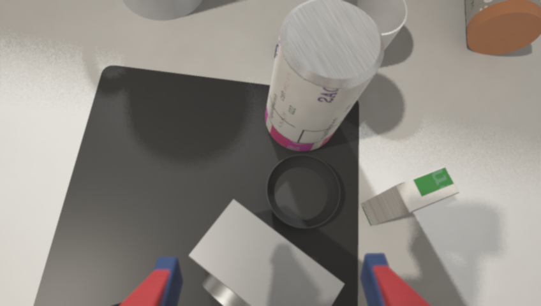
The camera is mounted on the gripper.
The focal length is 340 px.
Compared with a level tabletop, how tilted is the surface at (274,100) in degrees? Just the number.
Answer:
90
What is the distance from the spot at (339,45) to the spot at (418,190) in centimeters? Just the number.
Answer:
11.2
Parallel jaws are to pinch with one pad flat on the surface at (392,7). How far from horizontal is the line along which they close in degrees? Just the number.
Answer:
2
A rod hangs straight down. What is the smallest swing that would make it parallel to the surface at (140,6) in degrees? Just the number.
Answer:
1
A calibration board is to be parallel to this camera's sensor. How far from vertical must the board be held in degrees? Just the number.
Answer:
71
